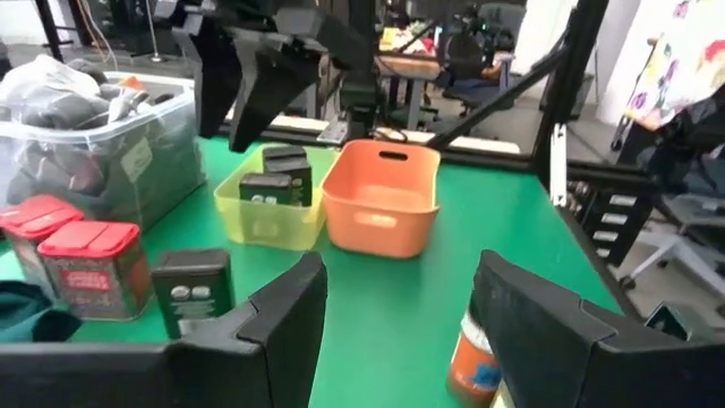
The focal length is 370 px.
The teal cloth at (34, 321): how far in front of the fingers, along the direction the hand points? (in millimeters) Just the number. 106
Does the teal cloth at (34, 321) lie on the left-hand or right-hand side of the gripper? left
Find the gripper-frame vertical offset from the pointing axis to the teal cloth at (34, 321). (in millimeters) 100 down
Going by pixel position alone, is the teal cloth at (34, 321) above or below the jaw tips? below
